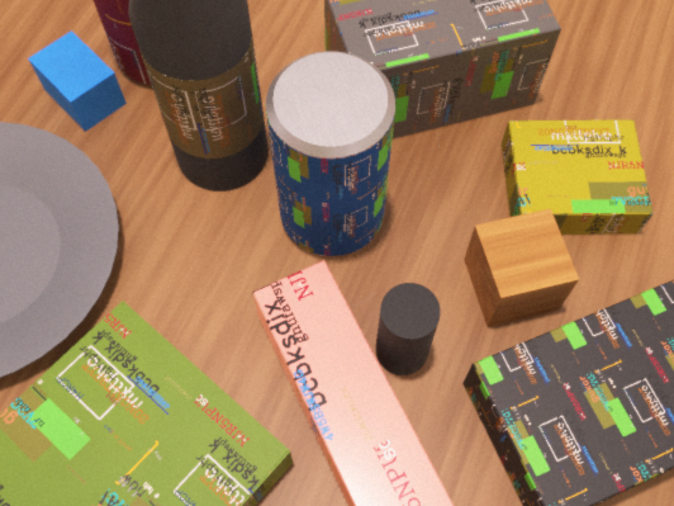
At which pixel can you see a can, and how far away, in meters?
(331, 150), 0.397 meters

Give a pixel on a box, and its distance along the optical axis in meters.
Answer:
[578,174], 0.499 meters

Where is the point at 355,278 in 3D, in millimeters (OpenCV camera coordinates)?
(11, 16, 500)

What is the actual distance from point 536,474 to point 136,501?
0.665ft

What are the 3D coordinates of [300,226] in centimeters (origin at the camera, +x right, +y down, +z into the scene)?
(-2.1, -1.6, 47.6)

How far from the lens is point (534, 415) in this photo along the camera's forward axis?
0.42 metres

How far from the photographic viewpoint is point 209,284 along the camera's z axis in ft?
1.63

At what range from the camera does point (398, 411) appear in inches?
16.73

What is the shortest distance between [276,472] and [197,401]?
0.186 feet

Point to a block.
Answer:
[520, 266]

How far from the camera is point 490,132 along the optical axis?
54.6 cm

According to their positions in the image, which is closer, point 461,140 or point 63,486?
point 63,486

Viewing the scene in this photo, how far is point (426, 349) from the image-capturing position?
1.453ft

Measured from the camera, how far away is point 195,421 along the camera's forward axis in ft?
1.41

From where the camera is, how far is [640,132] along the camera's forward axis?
0.55 meters

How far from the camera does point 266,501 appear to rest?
1.454ft

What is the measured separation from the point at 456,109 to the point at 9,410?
1.059 feet

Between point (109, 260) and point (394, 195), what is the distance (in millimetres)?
181
